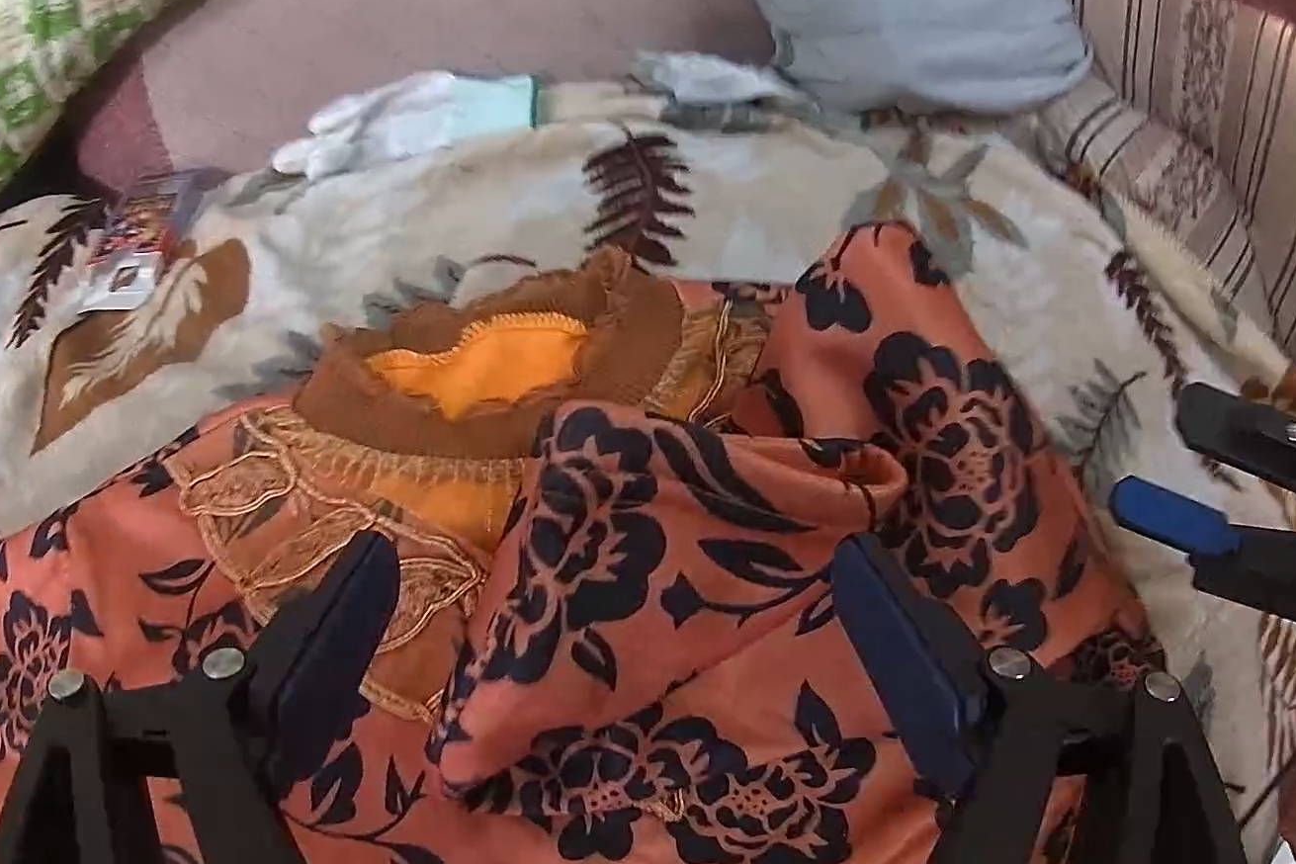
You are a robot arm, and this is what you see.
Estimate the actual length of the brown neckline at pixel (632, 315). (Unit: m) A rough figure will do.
0.16 metres
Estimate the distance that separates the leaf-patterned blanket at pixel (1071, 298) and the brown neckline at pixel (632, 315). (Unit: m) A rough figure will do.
0.31 metres
